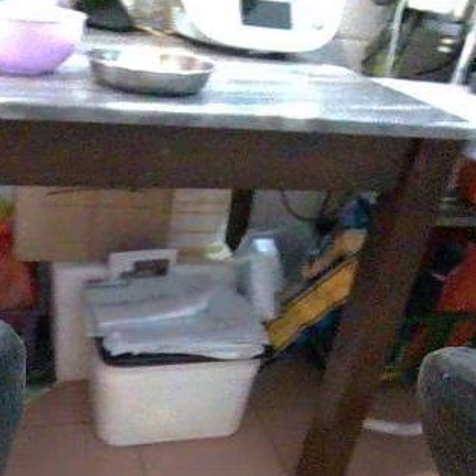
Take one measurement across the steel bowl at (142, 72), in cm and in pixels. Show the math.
Real size: about 12.9 cm
Endpoints: (92, 69), (209, 76)
Size in the image = sqrt((209 - 92)^2 + (76 - 69)^2) = 117 px
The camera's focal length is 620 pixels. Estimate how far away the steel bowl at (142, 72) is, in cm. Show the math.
Distance = focal length * real size / size in the image = 620 * 12.9 / 117 = 68.4 cm
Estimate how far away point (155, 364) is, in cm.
112.9
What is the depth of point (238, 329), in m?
1.16
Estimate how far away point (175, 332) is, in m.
1.14
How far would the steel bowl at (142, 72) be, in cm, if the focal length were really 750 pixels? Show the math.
Distance = focal length * real size / size in the image = 750 * 12.9 / 117 = 82.7 cm
